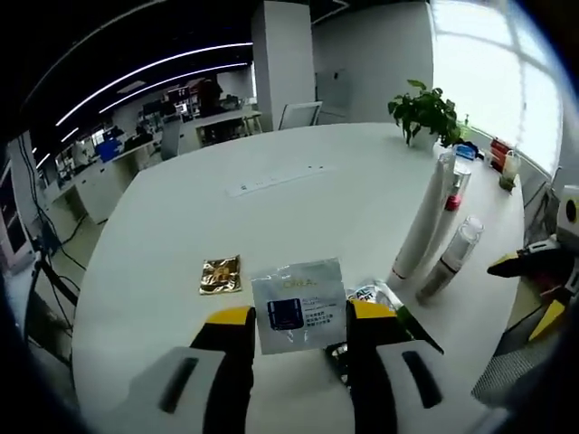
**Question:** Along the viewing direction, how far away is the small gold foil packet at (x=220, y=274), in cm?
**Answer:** Roughly 26.6 cm from the viewpoint.

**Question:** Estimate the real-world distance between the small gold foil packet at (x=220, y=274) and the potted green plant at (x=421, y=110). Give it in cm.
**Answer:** Close to 91.9 cm.

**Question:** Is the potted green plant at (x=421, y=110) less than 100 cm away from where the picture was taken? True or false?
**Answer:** true

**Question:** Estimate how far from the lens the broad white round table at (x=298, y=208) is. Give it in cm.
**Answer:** Roughly 38.8 cm.

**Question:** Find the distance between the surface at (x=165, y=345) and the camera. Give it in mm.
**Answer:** That's 164 mm.

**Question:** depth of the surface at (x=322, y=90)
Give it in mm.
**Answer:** Estimated at 2962 mm.

